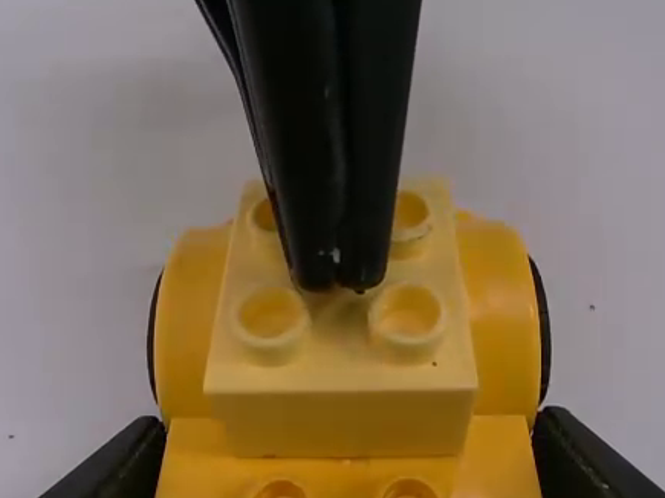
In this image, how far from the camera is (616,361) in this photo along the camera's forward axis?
0.11 m

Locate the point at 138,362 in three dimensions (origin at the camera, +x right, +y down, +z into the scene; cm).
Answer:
(-3.8, 2.2, 11.7)

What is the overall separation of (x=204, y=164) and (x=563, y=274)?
0.09m

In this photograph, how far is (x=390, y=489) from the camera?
76 mm

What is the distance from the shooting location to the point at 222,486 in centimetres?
7.9

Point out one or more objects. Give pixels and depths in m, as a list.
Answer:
- pale yellow block [341,394]: 0.073 m

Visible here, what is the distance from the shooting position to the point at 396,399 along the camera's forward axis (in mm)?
73

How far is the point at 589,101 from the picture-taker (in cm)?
15.9

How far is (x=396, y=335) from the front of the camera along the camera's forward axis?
0.241ft

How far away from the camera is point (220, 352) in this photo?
0.249ft

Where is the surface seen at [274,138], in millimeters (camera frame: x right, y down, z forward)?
(-6, -11, 60)

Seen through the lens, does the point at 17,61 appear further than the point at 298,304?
Yes

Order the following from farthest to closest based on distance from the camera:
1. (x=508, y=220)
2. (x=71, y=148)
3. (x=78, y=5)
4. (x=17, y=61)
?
(x=78, y=5) → (x=17, y=61) → (x=71, y=148) → (x=508, y=220)

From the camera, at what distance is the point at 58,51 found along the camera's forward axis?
0.19 meters

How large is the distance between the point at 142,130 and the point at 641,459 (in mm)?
137

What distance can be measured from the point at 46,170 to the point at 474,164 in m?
0.11

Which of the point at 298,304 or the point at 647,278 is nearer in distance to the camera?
the point at 298,304

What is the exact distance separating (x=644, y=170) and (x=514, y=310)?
0.08 metres
